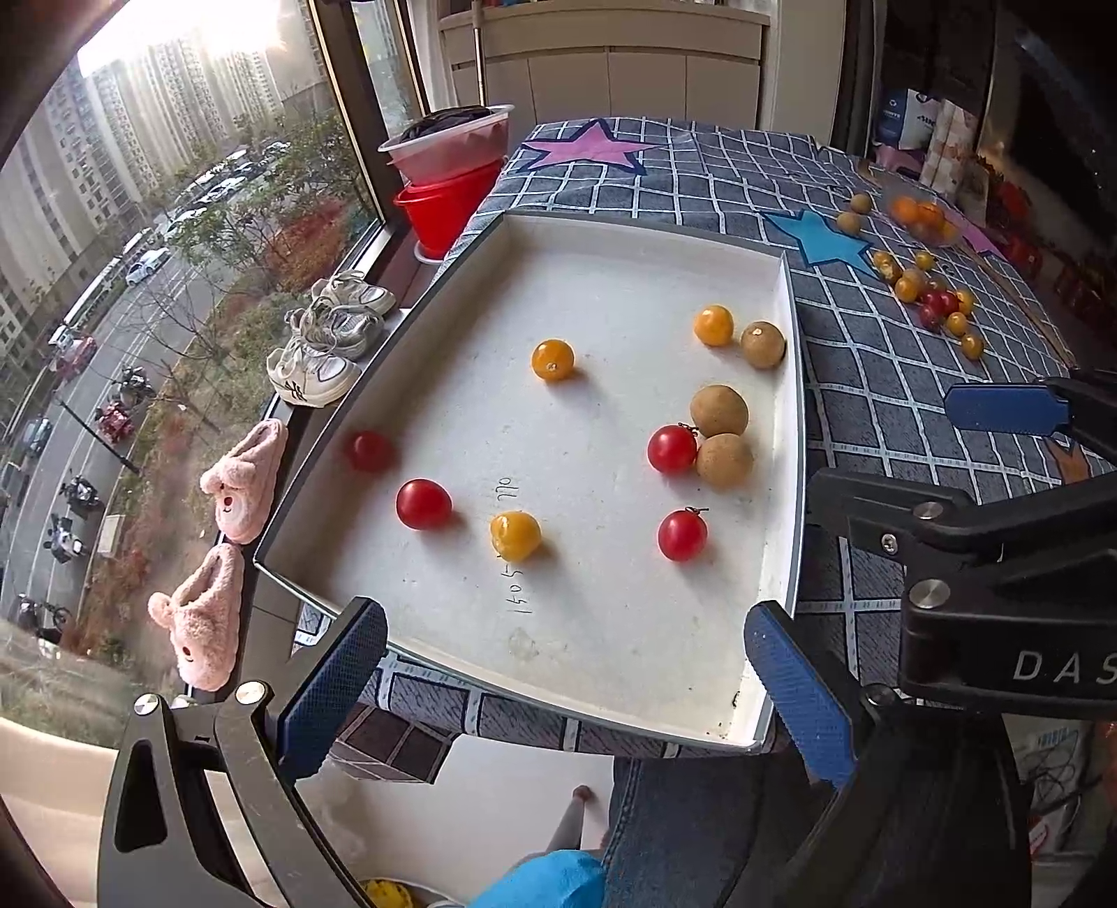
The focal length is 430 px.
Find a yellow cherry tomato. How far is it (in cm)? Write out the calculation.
Position in the image: (552, 360)
Endpoints: (531, 360), (574, 360)
Size in pixels = 574 − 531 = 43 px
True size ≈ 2.2 cm
Distance from the camera = focal length × true size / size in pixels = 430 × 2.2 / 43 = 22.0 cm
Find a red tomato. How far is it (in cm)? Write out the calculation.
Position in the image: (424, 506)
Endpoints: (396, 503), (452, 503)
Size in pixels = 452 − 396 = 56 px
True size ≈ 2.5 cm
Distance from the camera = focal length × true size / size in pixels = 430 × 2.5 / 56 = 19.2 cm
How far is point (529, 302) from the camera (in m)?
0.27
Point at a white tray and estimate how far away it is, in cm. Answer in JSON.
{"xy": [622, 635], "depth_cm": 16.0}
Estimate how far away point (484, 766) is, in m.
0.60
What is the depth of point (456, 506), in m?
0.19
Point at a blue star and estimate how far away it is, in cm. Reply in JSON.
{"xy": [820, 244], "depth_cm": 30.3}
